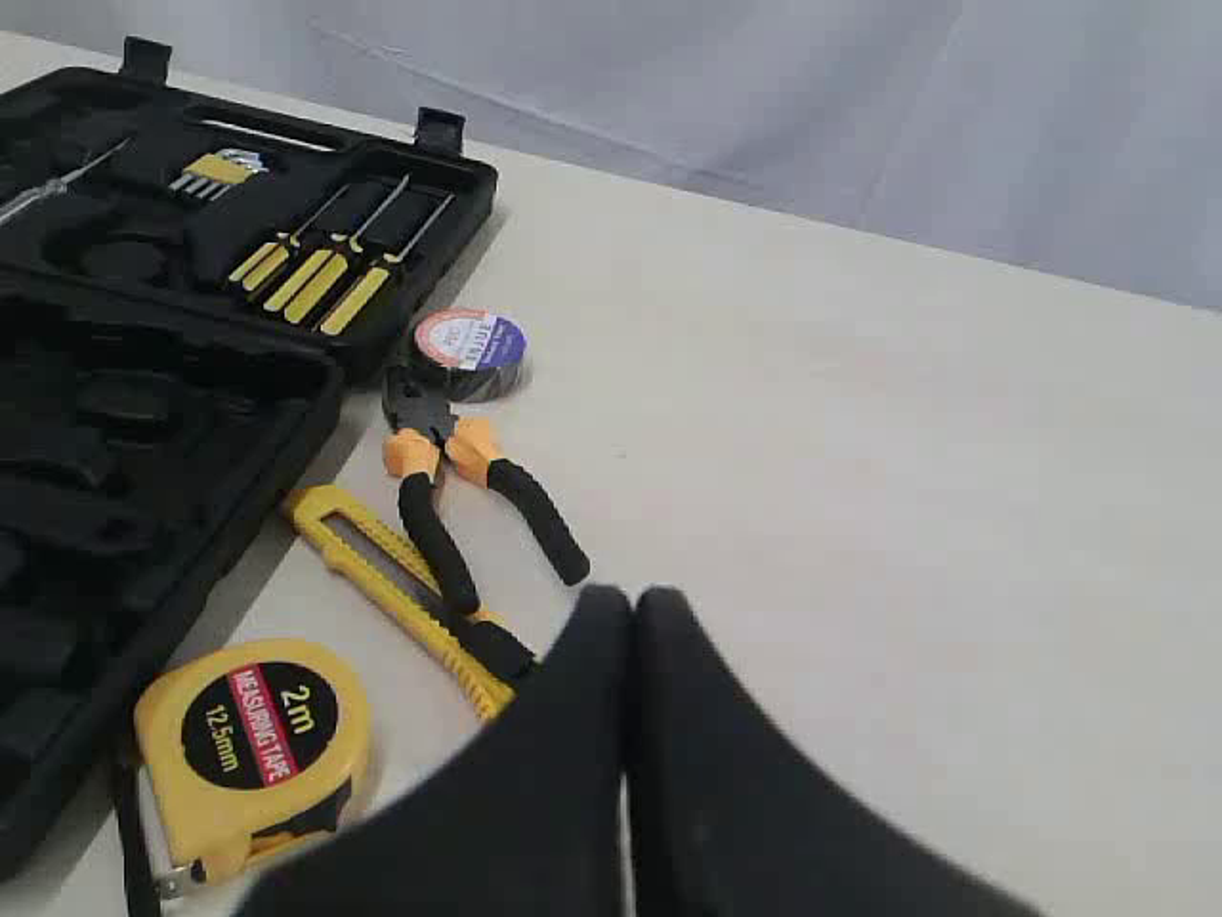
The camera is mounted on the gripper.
If the gripper traveled in a straight line from the camera to each object, which trip would be shorter, the tape roll or the yellow tape measure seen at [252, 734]?
the yellow tape measure
Pushing the tape roll over toward the yellow tape measure: left or right, camera view?
left
To line the tape roll up vertically with the yellow tape measure in the picture, must the tape roll slide to the left?
yes
Cutting away the image from the top down, is the yellow tape measure gone before the tape roll?
no
If this photo were converted to a disparity image with closer points shown lighter, which would be darker, the yellow tape measure or the tape roll?
the tape roll
